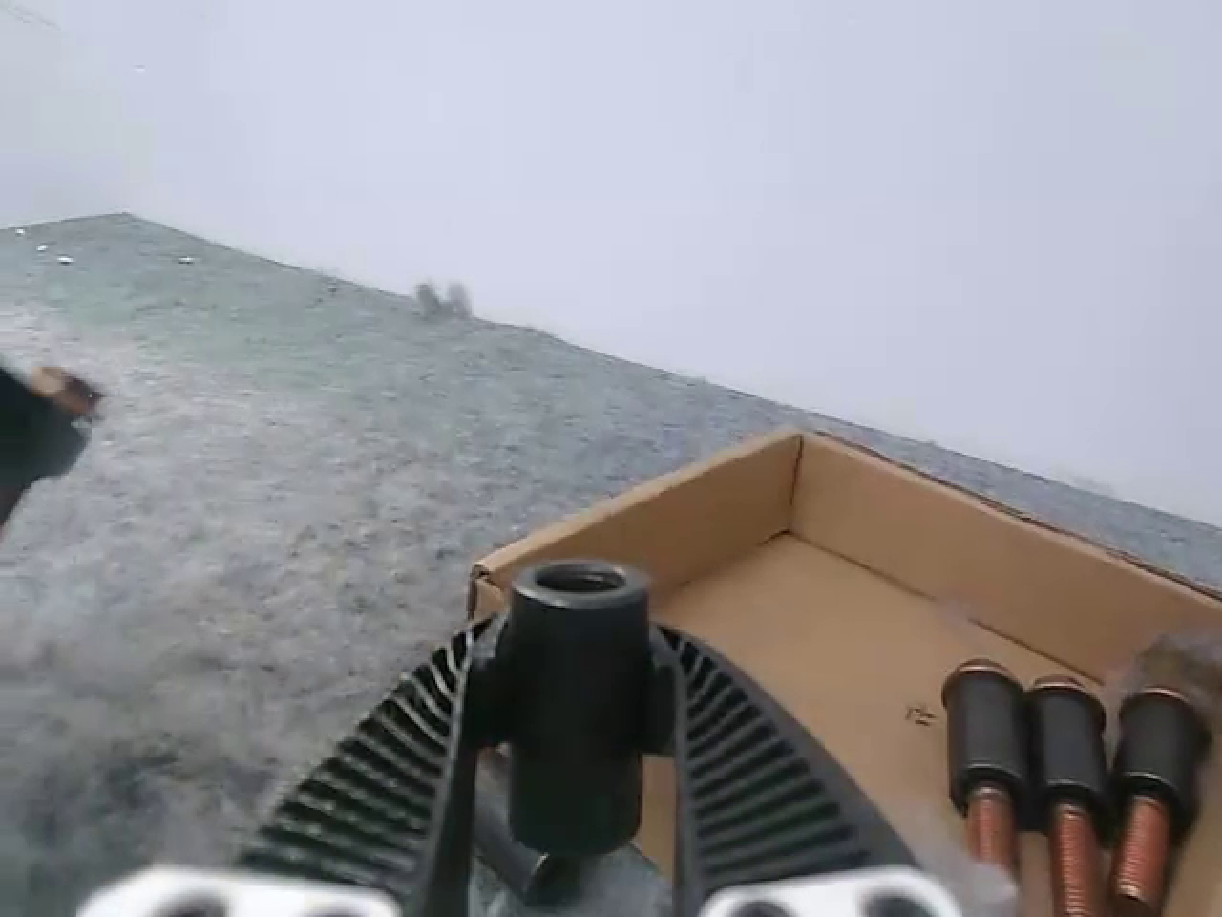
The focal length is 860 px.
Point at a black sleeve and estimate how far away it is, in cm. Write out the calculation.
Location: (569, 734)
Opposite edges: (569, 560), (569, 858)
Size in pixels = 858 - 560 = 298 px
Actual size: about 4.1 cm
Distance from the camera = focal length * actual size / size in pixels = 860 * 4.1 / 298 = 11.8 cm
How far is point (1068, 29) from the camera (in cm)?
34.7
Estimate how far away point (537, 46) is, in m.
0.445
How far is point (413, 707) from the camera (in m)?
0.102
